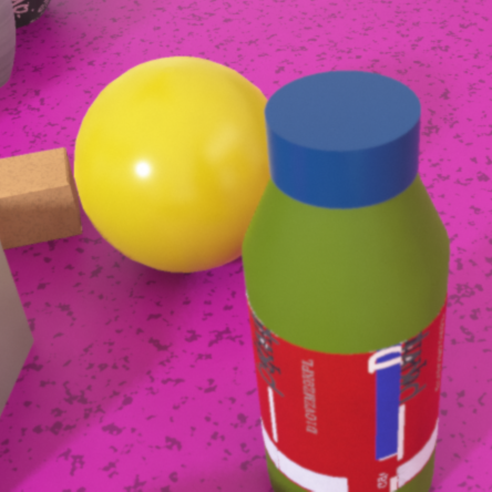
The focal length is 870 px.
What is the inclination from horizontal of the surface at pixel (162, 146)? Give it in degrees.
50 deg.
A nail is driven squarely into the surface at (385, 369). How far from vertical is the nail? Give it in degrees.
90 deg.
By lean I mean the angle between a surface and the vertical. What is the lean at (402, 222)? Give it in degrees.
23 deg.
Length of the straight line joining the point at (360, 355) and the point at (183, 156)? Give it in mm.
100 millimeters.
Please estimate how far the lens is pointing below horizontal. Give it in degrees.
39 deg.
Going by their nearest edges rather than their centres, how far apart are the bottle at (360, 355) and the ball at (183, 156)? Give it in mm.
48 millimeters.
